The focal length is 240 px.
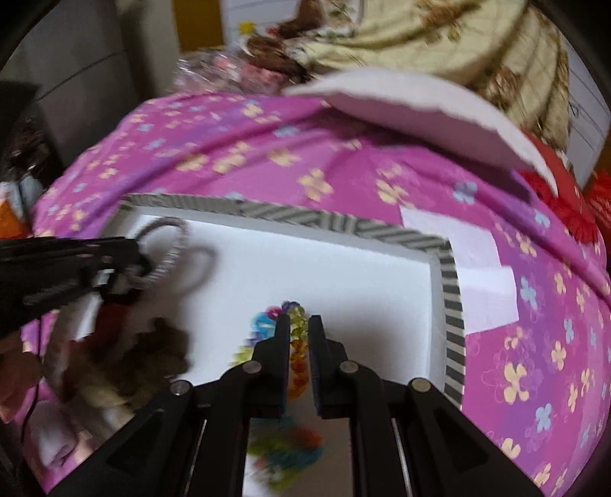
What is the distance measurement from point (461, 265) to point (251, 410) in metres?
0.218

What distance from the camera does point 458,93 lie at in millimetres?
204

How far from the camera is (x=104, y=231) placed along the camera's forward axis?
0.187m

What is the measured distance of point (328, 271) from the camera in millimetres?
189

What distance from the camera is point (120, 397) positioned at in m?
0.106

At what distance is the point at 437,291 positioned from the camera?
166mm

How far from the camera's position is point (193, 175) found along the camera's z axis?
0.276 meters

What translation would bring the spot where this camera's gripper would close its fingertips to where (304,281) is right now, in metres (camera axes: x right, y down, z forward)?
(0.007, -0.020, 0.056)

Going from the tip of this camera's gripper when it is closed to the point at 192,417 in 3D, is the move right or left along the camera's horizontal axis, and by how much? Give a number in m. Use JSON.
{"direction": "left", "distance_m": 0.035}

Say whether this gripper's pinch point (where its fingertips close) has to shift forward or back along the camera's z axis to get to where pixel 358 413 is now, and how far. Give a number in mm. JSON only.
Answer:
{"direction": "back", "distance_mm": 74}

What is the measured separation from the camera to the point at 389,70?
9.40 inches

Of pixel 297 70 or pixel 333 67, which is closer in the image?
pixel 333 67

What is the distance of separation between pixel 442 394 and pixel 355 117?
1.208 ft

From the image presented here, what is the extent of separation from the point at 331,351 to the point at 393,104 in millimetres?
287

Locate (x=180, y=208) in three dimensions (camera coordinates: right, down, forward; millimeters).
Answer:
(-118, -54, 215)

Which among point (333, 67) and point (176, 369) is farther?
point (333, 67)

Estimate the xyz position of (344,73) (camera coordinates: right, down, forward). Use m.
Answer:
(0.071, -0.270, 0.250)

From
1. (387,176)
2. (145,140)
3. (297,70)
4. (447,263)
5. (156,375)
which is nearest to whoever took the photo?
(156,375)

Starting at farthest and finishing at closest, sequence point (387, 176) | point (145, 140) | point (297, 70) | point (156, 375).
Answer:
point (297, 70), point (145, 140), point (387, 176), point (156, 375)

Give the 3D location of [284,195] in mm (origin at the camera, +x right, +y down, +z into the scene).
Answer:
(-11, -69, 240)

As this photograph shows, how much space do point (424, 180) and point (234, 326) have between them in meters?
0.280

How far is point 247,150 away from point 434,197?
0.262 m

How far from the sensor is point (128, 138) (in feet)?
1.297

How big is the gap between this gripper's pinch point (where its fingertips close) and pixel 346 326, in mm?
52

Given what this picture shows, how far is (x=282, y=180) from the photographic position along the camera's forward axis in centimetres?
25.6

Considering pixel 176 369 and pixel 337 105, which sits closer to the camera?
pixel 176 369

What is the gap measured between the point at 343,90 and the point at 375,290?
0.786 feet
